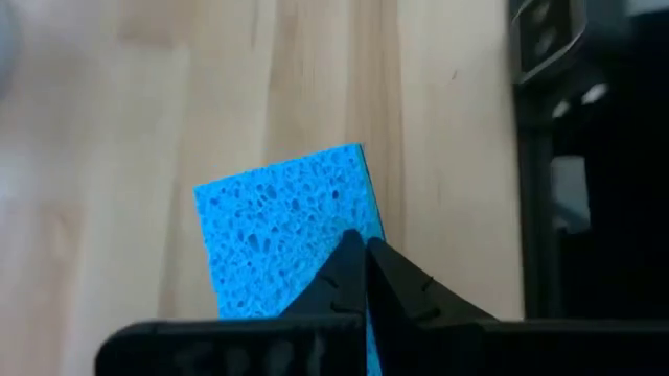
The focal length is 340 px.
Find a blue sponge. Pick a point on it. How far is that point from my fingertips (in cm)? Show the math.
Where the fingertips would meet: pixel (368, 250), depth: about 11.0 cm
Blue sponge: pixel (277, 210), depth: about 11.2 cm
Forward = object depth - fingertip depth = 11.2 - 11.0 = 0.2 cm
Right of the fingertips: about -3.0 cm
Down from the fingertips: about -1.3 cm
Straight-line distance = sqrt(forward^2 + right^2 + down^2) = sqrt(0.2^2 + (-3.0)^2 + (-1.3)^2) = 3.3 cm
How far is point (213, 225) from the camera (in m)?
0.113
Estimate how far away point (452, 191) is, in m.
0.180
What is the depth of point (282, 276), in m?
0.110
